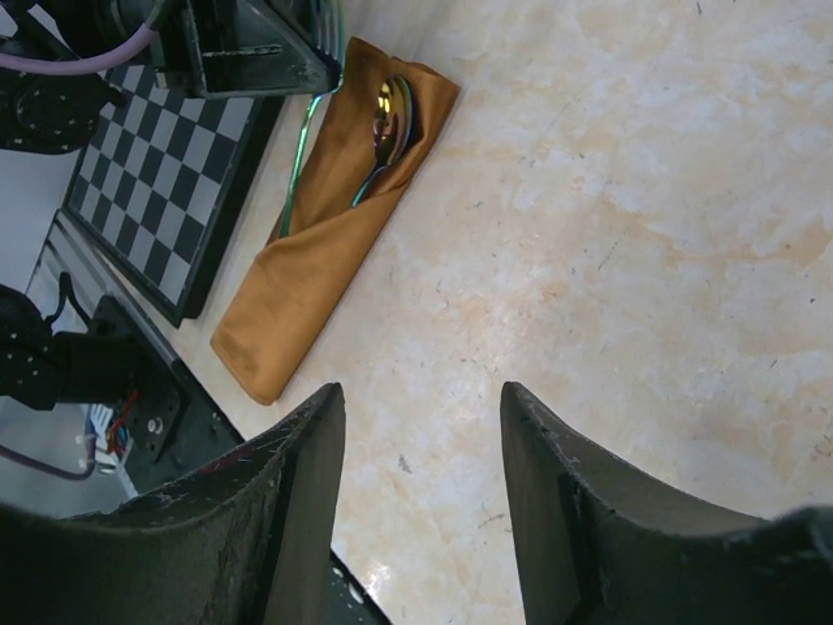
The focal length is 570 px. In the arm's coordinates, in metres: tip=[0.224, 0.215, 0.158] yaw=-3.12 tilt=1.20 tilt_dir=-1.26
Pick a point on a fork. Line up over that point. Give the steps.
Fork: pixel (328, 31)
Where the gripper would land: (607, 419)
Error right in the image ≈ -0.124 m
Error up in the image ≈ 0.224 m
Image right, in the arm's axes = (cos(yaw), sin(yaw)) = (cos(-3.12), sin(-3.12)) = (-1.000, -0.022)
Image up, in the arm's axes = (-sin(yaw), cos(yaw)) = (0.022, -1.000)
Move = error right * image right + error up * image up = -0.124 * (-1.000, -0.022) + 0.224 * (0.022, -1.000) = (0.129, -0.221) m
New position = tip + move = (0.224, 0.215) + (0.129, -0.221) = (0.353, -0.006) m
Distance to move = sqrt(0.129^2 + (-0.221)^2) = 0.256 m
Lined up already (within 0.02 m)? 0.256 >= 0.02, so no
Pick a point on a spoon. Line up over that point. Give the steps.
Spoon: pixel (393, 123)
Where the gripper would land: (607, 419)
Error right in the image ≈ -0.108 m
Error up in the image ≈ 0.179 m
Image right, in the arm's axes = (cos(yaw), sin(yaw)) = (cos(-3.12), sin(-3.12)) = (-1.000, -0.022)
Image up, in the arm's axes = (-sin(yaw), cos(yaw)) = (0.022, -1.000)
Move = error right * image right + error up * image up = -0.108 * (-1.000, -0.022) + 0.179 * (0.022, -1.000) = (0.112, -0.177) m
New position = tip + move = (0.224, 0.215) + (0.112, -0.177) = (0.336, 0.038) m
Distance to move = sqrt(0.112^2 + (-0.177)^2) = 0.209 m
Lined up already (within 0.02 m)? 0.209 >= 0.02, so no
